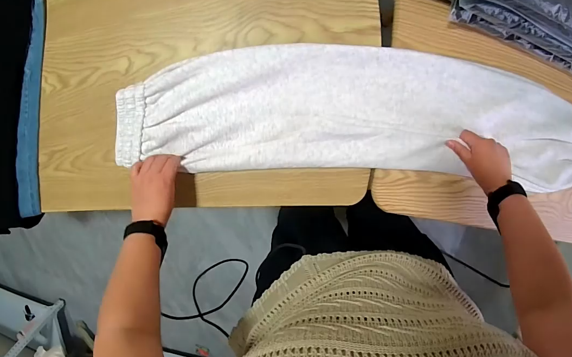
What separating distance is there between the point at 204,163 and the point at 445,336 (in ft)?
1.37

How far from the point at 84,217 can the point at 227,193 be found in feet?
3.89

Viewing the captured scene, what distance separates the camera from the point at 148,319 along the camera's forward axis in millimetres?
325

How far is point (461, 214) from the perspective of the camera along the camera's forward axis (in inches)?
20.15

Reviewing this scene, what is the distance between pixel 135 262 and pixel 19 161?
461 mm

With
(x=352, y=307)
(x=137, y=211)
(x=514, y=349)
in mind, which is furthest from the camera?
(x=137, y=211)

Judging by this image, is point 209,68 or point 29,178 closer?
point 209,68

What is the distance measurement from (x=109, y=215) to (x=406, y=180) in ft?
4.23

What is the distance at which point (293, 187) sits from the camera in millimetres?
556

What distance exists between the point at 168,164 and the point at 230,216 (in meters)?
0.91

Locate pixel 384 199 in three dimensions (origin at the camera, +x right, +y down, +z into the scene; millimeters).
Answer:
(163, 32, 537)

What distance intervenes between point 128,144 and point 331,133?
31.9 cm

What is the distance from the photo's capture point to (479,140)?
452 mm

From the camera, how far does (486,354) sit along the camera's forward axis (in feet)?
0.58

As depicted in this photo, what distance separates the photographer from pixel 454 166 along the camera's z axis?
1.646 feet

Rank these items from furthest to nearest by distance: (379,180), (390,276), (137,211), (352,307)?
(379,180)
(137,211)
(390,276)
(352,307)

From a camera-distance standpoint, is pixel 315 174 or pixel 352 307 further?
pixel 315 174

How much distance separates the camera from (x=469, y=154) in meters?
0.46

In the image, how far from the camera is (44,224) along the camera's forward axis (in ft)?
4.76

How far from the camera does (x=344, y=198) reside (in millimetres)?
557

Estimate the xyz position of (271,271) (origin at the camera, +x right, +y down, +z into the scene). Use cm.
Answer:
(-2.6, 16.5, 58.2)

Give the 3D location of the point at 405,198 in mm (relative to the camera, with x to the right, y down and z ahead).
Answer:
(198, 30, 530)

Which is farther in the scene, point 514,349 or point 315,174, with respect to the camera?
point 315,174
